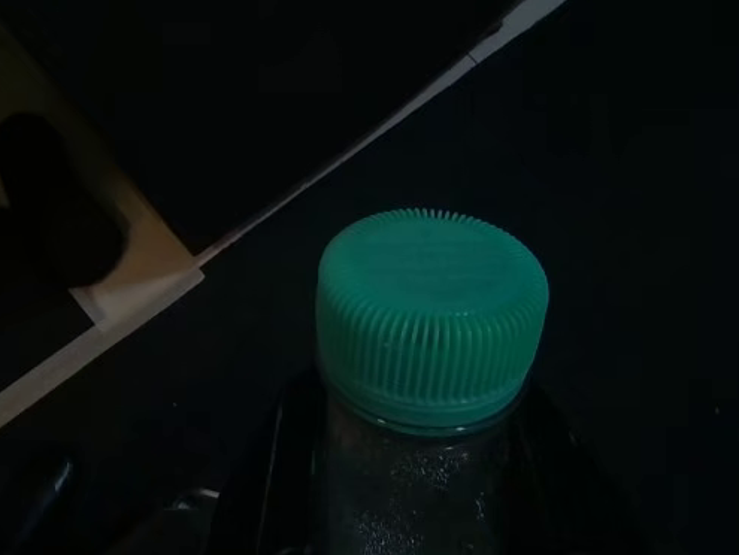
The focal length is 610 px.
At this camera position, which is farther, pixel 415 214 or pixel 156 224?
pixel 156 224

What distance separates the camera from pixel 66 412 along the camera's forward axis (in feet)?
2.097

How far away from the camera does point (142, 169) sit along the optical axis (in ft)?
1.433

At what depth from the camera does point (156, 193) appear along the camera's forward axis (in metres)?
0.476

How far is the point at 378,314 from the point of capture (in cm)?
6.6

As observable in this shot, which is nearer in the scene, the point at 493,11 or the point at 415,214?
the point at 415,214

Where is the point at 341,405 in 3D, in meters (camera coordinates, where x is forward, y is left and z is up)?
(0.074, 0.004, -0.016)

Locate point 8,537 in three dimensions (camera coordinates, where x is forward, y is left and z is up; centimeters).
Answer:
(58.0, 34.6, -24.9)

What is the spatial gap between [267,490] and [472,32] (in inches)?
29.16

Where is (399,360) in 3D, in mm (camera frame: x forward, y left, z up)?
(66, -3, -9)

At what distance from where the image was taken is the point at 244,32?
0.402 metres

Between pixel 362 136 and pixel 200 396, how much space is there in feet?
1.150

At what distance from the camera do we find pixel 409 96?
0.731 meters

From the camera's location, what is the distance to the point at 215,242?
0.646 m

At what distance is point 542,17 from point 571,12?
0.042 meters

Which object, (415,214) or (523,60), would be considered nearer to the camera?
(415,214)

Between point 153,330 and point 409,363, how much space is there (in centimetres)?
64.7

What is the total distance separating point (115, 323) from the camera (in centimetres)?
66.1

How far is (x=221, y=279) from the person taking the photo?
681 millimetres

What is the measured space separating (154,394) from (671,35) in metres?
0.808

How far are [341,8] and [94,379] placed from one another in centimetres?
46.0
